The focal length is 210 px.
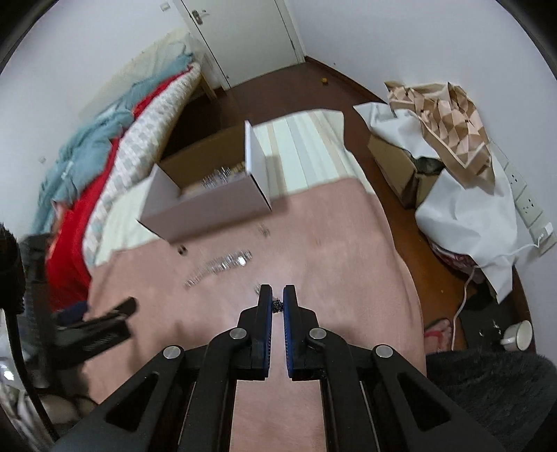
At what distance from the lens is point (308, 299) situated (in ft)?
0.686

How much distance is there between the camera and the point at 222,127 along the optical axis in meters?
1.385

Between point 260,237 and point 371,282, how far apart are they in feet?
0.461

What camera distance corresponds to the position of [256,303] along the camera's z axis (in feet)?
0.735

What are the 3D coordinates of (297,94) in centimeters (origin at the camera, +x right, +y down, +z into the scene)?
(15.3, -104.8, 133.5)

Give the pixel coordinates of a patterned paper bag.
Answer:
(449, 118)

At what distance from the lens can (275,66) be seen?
1.767 m

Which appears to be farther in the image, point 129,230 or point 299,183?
point 129,230

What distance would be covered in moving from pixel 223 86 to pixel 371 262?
7.984 feet

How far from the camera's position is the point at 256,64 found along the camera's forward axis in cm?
171.3

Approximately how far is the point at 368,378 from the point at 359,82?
1.527m

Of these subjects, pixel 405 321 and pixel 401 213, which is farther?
pixel 401 213

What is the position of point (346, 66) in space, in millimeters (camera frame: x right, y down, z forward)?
(482, -1170, 1072)

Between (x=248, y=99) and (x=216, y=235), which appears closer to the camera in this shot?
(x=216, y=235)

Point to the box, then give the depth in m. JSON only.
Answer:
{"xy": [209, 205], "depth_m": 0.257}

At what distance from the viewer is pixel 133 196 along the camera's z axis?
1.463 feet

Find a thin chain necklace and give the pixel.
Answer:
[277, 306]

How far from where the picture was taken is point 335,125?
37.9 cm

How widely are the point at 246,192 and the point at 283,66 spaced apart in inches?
92.75

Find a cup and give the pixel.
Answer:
[519, 334]

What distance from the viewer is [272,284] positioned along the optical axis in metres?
0.229
